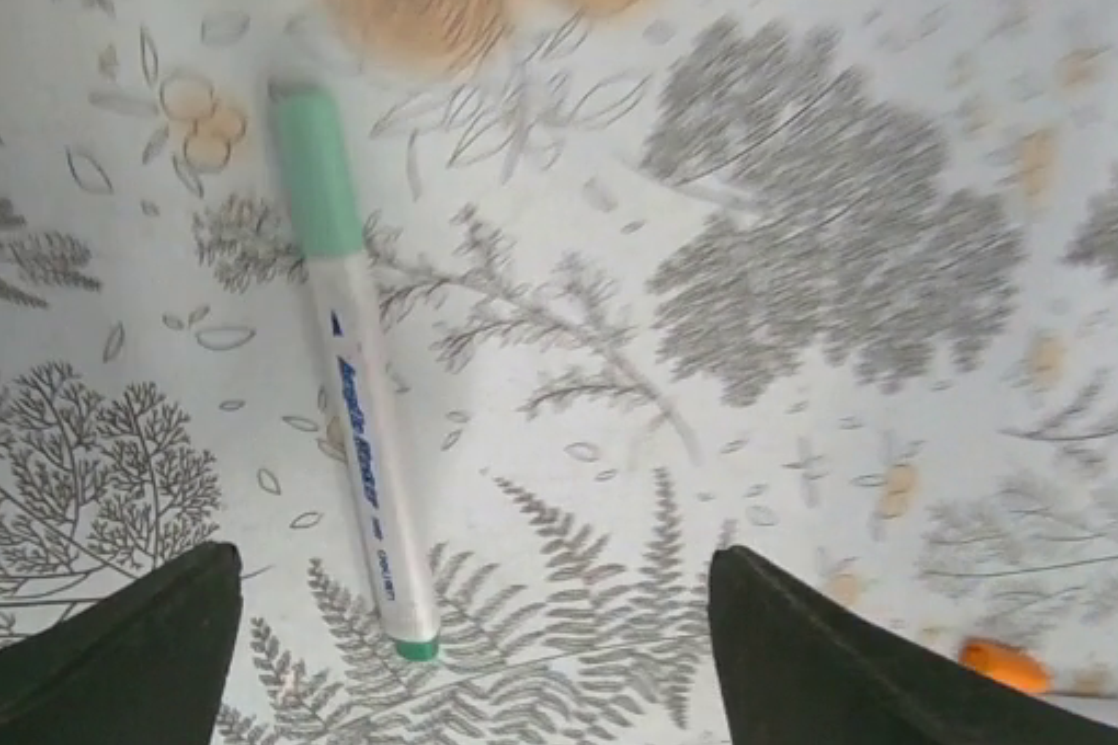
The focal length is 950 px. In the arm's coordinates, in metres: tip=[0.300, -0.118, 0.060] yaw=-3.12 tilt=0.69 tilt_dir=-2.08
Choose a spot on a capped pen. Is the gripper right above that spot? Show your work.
Capped pen: pixel (358, 380)
Where the gripper would land: (373, 463)
Offset right in the image ≈ -0.003 m
Offset up in the image ≈ 0.018 m
Image right, in the arm's axes = (cos(yaw), sin(yaw)) = (cos(-3.12), sin(-3.12)) = (-1.000, -0.022)
Image up, in the arm's axes = (-sin(yaw), cos(yaw)) = (0.022, -1.000)
Move = offset right × image right + offset up × image up = -0.003 × (-1.000, -0.022) + 0.018 × (0.022, -1.000) = (0.003, -0.018) m
New position = tip + move = (0.300, -0.118) + (0.003, -0.018) = (0.303, -0.136) m
Distance to move = √(0.003² + (-0.018)²) = 0.018 m
Lined up (within 0.02 m)? 0.018 < 0.02, so yes
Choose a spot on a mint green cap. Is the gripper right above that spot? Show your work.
Mint green cap: pixel (316, 161)
Where the gripper would land: (373, 463)
Offset right in the image ≈ -0.009 m
Offset up in the image ≈ 0.061 m
Image right, in the arm's axes = (cos(yaw), sin(yaw)) = (cos(-3.12), sin(-3.12)) = (-1.000, -0.022)
Image up, in the arm's axes = (-sin(yaw), cos(yaw)) = (0.022, -1.000)
Move = offset right × image right + offset up × image up = -0.009 × (-1.000, -0.022) + 0.061 × (0.022, -1.000) = (0.010, -0.061) m
New position = tip + move = (0.300, -0.118) + (0.010, -0.061) = (0.310, -0.179) m
Distance to move = √(0.010² + (-0.061)²) = 0.062 m
Lined up (within 0.02 m)? 0.062 ≥ 0.02, so no
